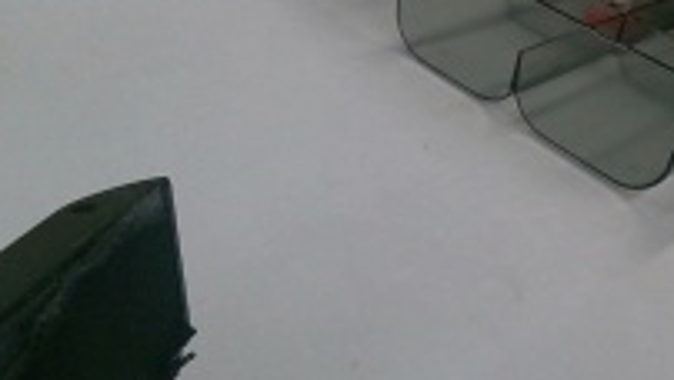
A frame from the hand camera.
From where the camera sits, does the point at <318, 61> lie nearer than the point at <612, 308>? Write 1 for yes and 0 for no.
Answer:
0
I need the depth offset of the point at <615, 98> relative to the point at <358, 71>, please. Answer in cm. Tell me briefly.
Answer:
That's about -5.9 centimetres.
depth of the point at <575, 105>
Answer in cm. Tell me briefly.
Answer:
That's 21.7 centimetres.
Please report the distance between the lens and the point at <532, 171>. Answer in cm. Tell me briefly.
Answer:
Depth: 22.1 centimetres.
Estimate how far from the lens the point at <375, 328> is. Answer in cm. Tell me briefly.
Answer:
Around 17.1 centimetres.
